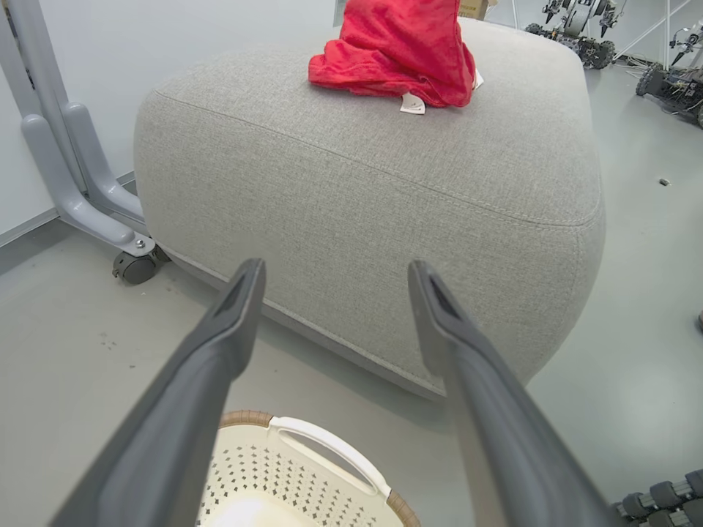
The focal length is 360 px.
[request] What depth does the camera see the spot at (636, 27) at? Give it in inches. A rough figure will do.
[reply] It's roughly 109 in from the lens.
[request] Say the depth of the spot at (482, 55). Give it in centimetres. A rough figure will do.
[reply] Estimated at 59 cm.
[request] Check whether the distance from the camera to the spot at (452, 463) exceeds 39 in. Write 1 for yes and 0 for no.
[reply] 0
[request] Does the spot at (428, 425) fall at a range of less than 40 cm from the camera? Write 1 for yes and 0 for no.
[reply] 0
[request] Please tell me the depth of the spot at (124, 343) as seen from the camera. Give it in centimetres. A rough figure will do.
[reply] Estimated at 51 cm.
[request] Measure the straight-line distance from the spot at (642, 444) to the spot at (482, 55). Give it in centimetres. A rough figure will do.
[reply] ~64 cm
